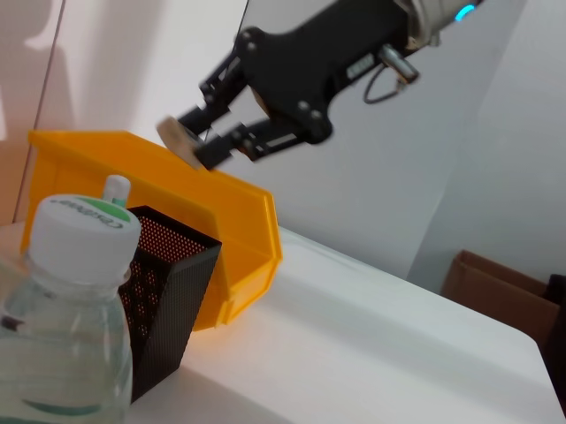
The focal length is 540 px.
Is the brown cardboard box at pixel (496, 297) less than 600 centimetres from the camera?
yes
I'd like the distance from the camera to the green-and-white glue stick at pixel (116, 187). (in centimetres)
32.6 centimetres
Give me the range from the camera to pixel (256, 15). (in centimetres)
87.0 centimetres
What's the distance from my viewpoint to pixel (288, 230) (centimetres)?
91.0 centimetres
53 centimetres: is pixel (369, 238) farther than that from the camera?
yes
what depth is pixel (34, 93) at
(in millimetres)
512 millimetres
